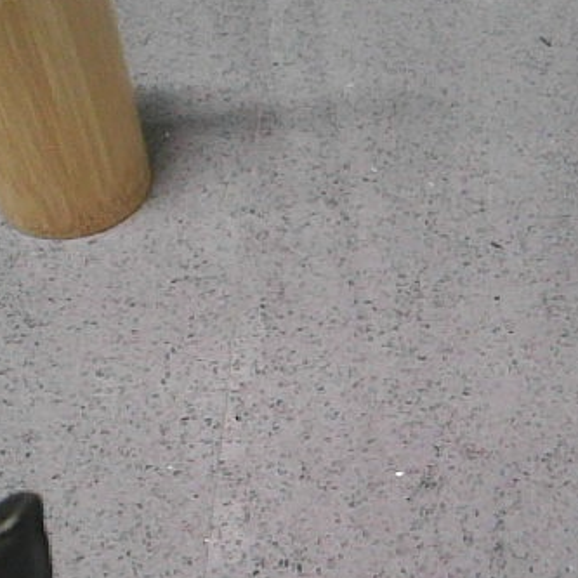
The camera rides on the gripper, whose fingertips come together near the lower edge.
Seen from the gripper's frame, the fingertips reach the taller bamboo holder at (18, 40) by moving 12.7 centimetres left, 5.4 centimetres up and 24.9 centimetres forward.
